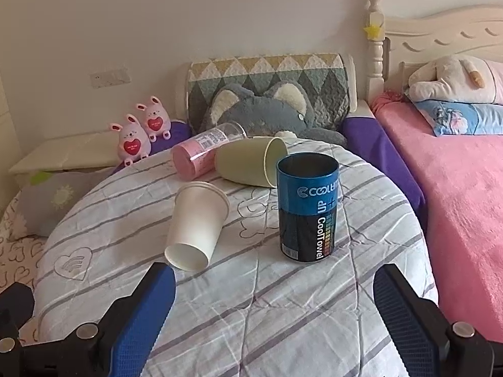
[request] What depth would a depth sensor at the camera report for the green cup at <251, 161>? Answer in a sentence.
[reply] The range from the camera to the green cup at <251, 161> is 18.4 inches.
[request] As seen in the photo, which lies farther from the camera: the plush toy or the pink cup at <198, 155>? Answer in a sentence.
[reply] Of the pair the plush toy and the pink cup at <198, 155>, the one farther out is the plush toy.
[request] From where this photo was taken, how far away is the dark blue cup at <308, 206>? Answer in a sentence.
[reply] The distance between the lens and the dark blue cup at <308, 206> is 12.3 inches.
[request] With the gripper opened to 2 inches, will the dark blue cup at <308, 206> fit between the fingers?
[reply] no
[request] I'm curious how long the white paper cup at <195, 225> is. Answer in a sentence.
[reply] In real life, the white paper cup at <195, 225> is about 4.4 inches long.
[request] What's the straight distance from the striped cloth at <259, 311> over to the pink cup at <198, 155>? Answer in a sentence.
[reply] The estimated distance from the pink cup at <198, 155> to the striped cloth is 12.0 inches.
